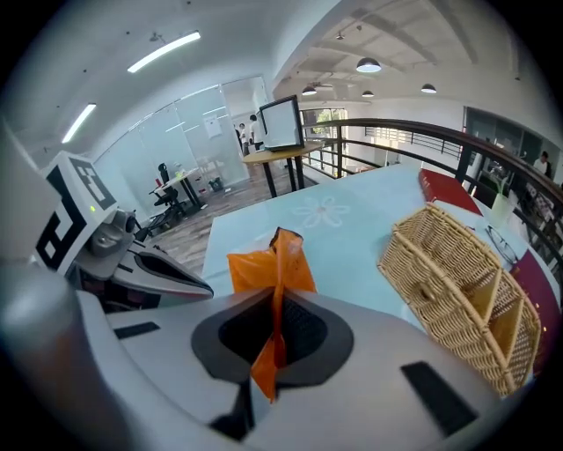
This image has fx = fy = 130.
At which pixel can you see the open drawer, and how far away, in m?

not in the image

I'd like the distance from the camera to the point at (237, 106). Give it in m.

2.95

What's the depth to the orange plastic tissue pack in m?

0.12

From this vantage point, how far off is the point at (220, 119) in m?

2.36

